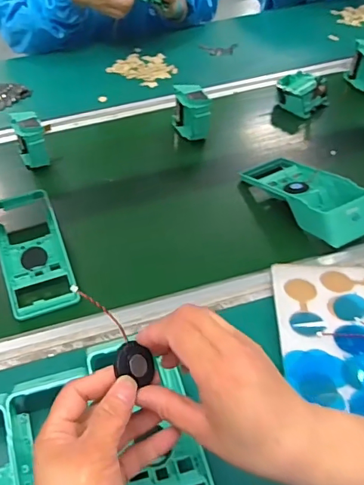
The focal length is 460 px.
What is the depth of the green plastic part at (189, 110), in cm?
75.8
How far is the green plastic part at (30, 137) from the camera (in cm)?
73.8
